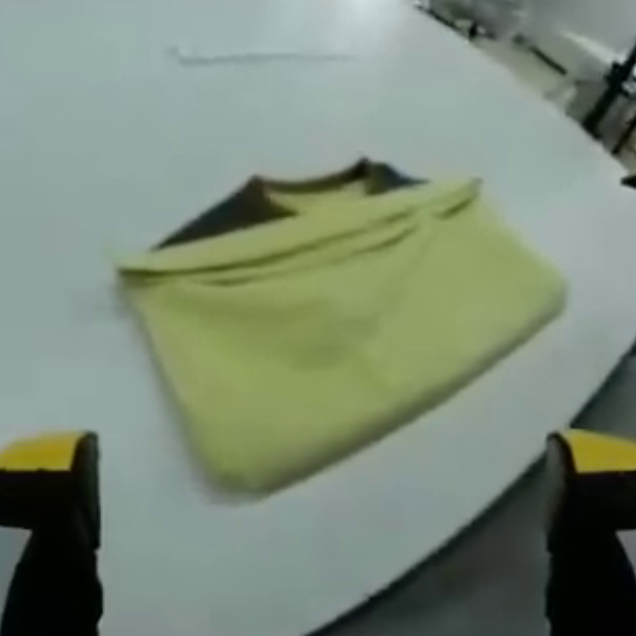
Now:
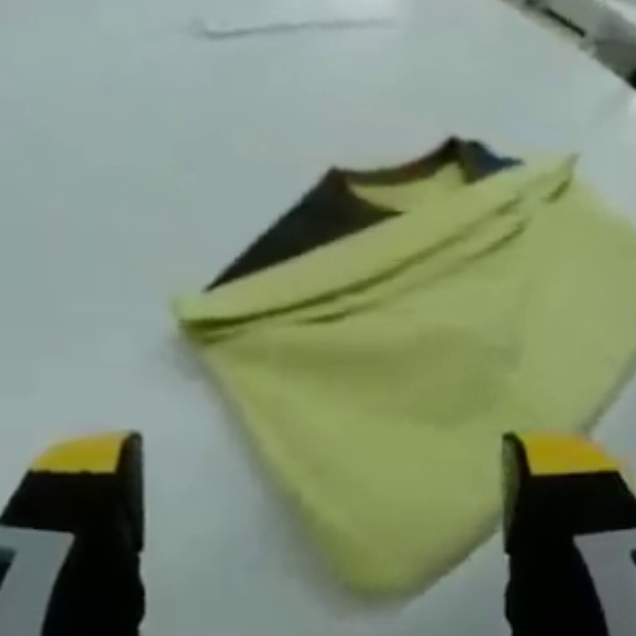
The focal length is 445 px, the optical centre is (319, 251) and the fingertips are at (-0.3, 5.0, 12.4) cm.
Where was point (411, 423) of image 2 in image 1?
[274, 363]
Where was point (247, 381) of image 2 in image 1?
[159, 318]
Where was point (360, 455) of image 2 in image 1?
[232, 379]
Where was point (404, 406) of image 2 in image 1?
[273, 353]
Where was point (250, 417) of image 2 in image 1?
[156, 343]
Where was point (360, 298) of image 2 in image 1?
[255, 271]
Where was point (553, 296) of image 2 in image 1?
[422, 289]
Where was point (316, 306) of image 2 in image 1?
[218, 272]
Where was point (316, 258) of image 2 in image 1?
[227, 239]
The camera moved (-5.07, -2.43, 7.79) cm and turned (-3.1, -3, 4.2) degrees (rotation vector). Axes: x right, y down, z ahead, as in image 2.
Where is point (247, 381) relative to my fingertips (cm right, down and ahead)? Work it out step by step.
In image 1: (159, 318)
Lens distortion: small
Corrected for the turn = (159, 318) rotated by (3.1, 3, -4.2) degrees = (190, 303)
Disparity in y = 303 - 381 = -78 px
Pixels from centre = 303 - 251 = 52 px
Depth = (focal length * move down - pixels from centre * move ahead) / disparity = (445 * (-2.43) - 52 * 7.79) / (-78) = (-1081.35 - 405.08) / (-78) = -1486.43 / (-78) = 19.1 cm
Right of the camera ~ -3.2 cm
Down from the camera ~ 5.8 cm
Offset = (right, down, depth) - fingertips = (-3.2, 5.8, 19.1) - (-0.3, 5.0, 12.4) = (-2.9, 0.8, 6.7) cm
Would closing now pinch that exact spot? no
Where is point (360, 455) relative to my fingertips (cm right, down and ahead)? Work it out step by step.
In image 1: (232, 379)
Lens distortion: too large to triangulate
Depth ~ 17.7 cm
Right of the camera ~ 1.8 cm
Down from the camera ~ 8.7 cm
Offset = (right, down, depth) - fingertips = (1.8, 8.7, 17.7) - (-0.3, 5.0, 12.4) = (2.1, 3.7, 5.3) cm
Would closing now pinch that exact spot? no
